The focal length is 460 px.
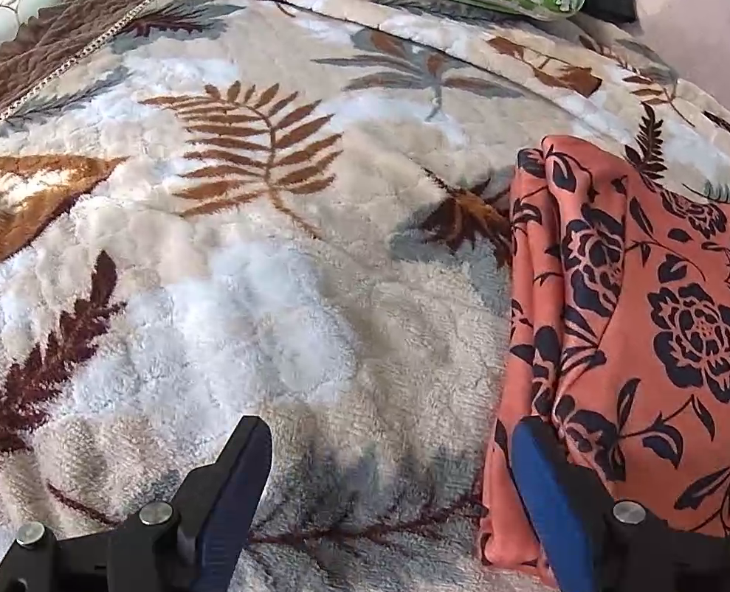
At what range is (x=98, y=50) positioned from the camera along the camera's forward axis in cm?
32.9

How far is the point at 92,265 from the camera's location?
204mm

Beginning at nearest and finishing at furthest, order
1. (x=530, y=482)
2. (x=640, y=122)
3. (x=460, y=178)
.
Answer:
(x=530, y=482) → (x=460, y=178) → (x=640, y=122)

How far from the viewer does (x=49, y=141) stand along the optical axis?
0.25m

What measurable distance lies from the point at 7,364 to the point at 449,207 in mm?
256

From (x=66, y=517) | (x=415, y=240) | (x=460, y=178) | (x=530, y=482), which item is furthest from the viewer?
(x=460, y=178)

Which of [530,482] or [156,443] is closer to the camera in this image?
[530,482]

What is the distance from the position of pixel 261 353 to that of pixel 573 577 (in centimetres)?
14.8

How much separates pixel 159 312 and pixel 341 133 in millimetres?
167

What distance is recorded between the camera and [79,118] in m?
0.27

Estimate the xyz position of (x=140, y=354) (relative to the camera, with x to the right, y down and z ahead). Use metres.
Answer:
(-0.100, 0.025, 0.183)

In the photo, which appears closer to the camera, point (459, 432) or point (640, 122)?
point (459, 432)

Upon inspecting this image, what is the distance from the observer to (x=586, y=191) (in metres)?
0.21

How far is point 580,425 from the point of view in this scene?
0.15 metres

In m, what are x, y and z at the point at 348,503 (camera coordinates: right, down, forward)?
(-0.007, 0.081, 0.164)

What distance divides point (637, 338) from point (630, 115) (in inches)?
12.62

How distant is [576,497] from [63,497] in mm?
186

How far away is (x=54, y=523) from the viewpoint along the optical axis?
13.7 cm

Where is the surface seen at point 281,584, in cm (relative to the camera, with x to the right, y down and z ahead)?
(-3.2, 10.7, 14.2)

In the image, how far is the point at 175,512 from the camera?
7.5 cm

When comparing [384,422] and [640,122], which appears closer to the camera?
[384,422]

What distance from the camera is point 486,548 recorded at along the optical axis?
150 millimetres

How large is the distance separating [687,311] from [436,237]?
145 mm
